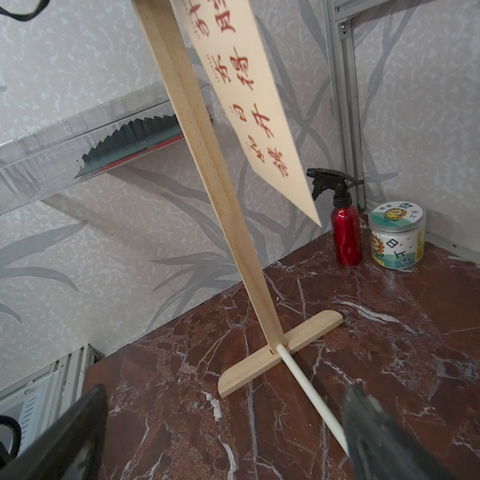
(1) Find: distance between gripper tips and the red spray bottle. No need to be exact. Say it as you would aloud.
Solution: forty-four centimetres
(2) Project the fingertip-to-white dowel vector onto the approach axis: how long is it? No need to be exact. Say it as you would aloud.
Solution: fifteen centimetres
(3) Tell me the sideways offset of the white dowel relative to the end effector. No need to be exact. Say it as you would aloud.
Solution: right by twelve centimetres
